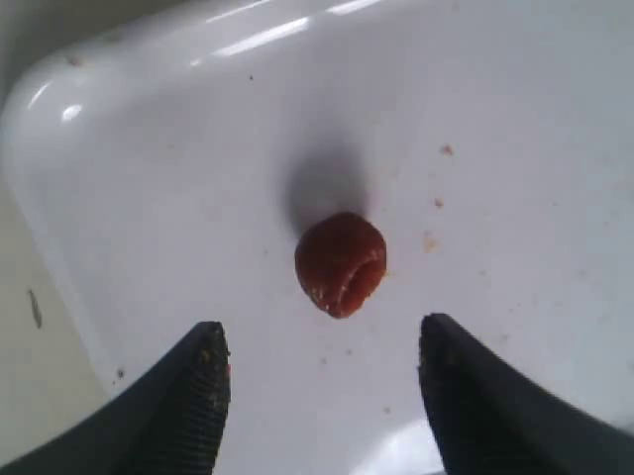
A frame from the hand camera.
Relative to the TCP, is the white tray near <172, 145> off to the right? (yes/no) no
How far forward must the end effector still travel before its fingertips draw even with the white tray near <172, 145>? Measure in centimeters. 4.9 cm in the pointing direction.
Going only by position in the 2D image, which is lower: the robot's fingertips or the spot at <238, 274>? The robot's fingertips are lower in the 2D image.
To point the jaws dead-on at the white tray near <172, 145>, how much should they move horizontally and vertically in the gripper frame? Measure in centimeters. Shift 4.5 cm to the left and 4.2 cm up.
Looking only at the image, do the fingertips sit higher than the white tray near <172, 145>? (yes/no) No.
